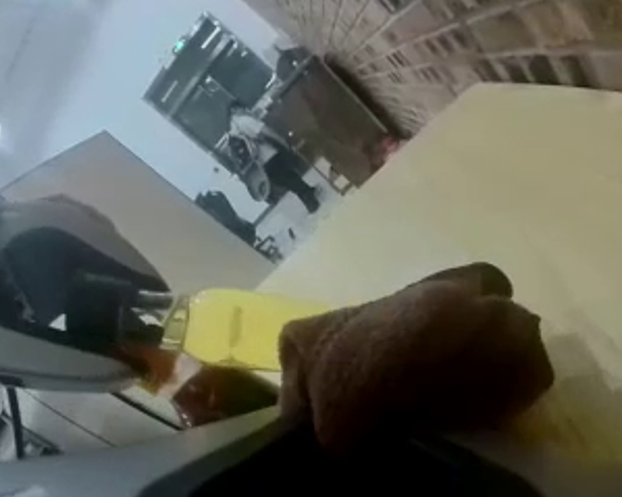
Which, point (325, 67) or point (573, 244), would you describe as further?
point (325, 67)

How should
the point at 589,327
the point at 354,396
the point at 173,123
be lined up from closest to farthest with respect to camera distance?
the point at 354,396 → the point at 589,327 → the point at 173,123

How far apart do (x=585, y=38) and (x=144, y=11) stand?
6094 mm

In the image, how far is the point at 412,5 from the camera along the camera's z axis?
0.419 metres

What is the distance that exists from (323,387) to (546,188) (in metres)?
0.236

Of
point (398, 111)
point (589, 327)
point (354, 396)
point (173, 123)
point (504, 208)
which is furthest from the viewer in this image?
point (173, 123)

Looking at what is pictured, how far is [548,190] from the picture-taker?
20.4 centimetres

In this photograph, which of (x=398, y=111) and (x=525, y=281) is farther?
(x=398, y=111)

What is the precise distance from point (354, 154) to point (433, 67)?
131.2 cm

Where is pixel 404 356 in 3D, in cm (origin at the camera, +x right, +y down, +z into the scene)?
(2.6, 3.1, 8.4)

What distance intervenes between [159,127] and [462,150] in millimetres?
5828

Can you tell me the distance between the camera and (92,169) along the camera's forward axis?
1704 mm

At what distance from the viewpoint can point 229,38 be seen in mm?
4431

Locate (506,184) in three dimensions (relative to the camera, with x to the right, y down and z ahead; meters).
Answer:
(0.176, -0.059, 0.249)

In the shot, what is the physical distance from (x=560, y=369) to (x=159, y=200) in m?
2.160

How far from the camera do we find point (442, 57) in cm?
49.9

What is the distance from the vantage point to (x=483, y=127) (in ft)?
1.112

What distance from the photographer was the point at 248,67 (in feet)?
15.315

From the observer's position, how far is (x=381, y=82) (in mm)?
1202

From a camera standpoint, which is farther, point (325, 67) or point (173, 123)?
point (173, 123)

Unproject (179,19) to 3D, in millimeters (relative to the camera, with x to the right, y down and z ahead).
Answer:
(-2160, -3608, 4246)

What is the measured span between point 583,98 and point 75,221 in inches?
16.67

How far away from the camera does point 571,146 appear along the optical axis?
0.678 feet
